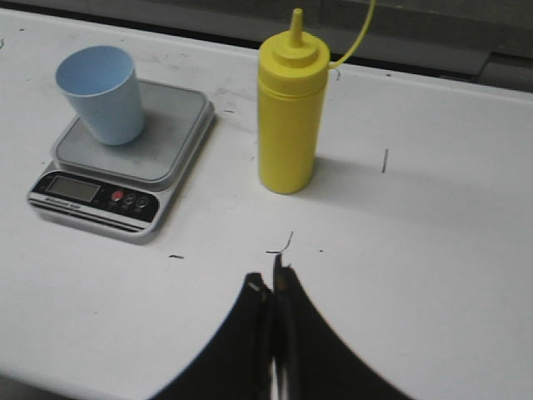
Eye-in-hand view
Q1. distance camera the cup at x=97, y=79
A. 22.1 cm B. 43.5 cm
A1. B

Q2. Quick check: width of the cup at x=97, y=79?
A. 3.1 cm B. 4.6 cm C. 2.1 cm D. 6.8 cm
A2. D

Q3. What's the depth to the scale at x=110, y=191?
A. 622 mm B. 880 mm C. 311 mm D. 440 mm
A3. D

